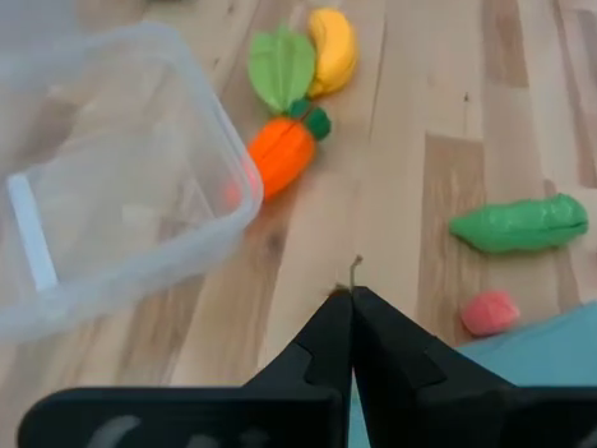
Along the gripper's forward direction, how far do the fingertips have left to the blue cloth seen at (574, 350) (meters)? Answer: 0.095 m
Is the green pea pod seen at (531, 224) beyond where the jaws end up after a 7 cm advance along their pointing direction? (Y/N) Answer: Y
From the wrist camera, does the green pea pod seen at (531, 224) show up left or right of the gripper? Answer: right
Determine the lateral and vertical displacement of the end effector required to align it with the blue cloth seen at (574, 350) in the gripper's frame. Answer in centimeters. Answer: right by 13.5 cm, down by 8.2 cm
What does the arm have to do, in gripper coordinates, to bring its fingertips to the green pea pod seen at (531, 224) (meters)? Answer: right by 0.128 m, down by 0.027 m, forward by 0.148 m
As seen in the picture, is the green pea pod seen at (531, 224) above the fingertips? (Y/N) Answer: Y
